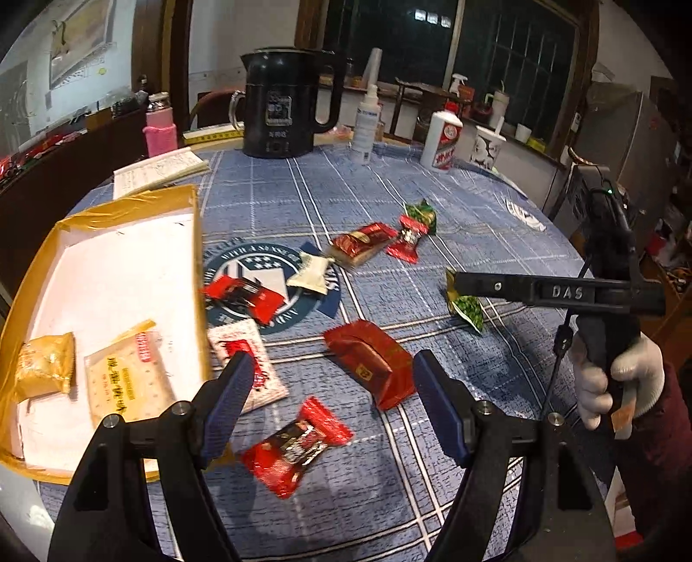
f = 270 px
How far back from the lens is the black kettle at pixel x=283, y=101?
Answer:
Around 41.0 cm.
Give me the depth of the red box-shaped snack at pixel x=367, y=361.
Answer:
Around 17.1 cm.
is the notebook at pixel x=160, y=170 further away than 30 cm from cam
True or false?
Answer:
True.
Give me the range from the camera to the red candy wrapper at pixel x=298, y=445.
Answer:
Around 13.5 cm.
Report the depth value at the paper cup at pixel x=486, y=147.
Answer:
Around 55.8 cm.
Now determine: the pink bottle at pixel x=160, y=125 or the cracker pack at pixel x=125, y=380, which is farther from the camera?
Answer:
The pink bottle.
